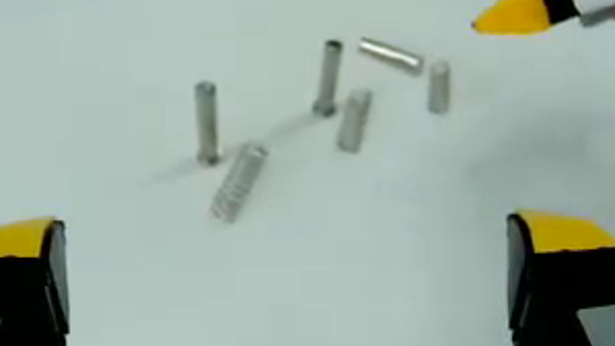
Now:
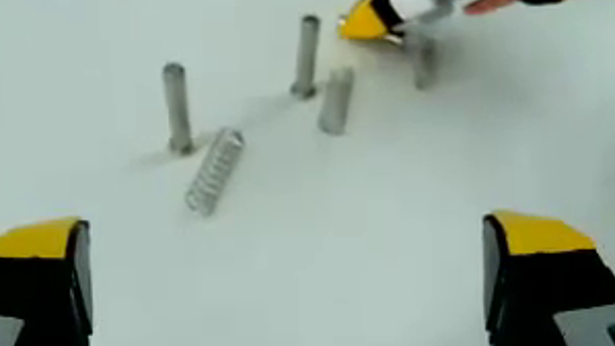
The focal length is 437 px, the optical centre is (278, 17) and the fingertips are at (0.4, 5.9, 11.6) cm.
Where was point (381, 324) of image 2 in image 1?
[391, 330]
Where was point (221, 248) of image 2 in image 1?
[240, 256]
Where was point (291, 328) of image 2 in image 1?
[302, 330]
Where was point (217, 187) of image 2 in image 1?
[240, 197]
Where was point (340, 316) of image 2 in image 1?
[350, 321]
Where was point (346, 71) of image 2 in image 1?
[364, 92]
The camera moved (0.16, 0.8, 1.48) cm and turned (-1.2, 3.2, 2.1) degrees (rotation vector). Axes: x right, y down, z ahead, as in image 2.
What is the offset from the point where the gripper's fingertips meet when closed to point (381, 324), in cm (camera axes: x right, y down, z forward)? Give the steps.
Same point in image 1: (391, 330)
Lens distortion: too large to triangulate
Depth ≈ 15.5 cm
Right of the camera ≈ 4.6 cm
Down from the camera ≈ 13.6 cm
Offset = (right, down, depth) − fingertips = (4.6, 13.6, 15.5) − (0.4, 5.9, 11.6) = (4.2, 7.7, 3.9) cm
Between the fingers? no
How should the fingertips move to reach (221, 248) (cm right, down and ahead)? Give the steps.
Same point in image 1: (240, 256)
Lens distortion: too large to triangulate
Depth ≈ 18.9 cm
Right of the camera ≈ -2.8 cm
Down from the camera ≈ 11.2 cm
Offset = (right, down, depth) − fingertips = (-2.8, 11.2, 18.9) − (0.4, 5.9, 11.6) = (-3.2, 5.3, 7.3) cm
Between the fingers? no
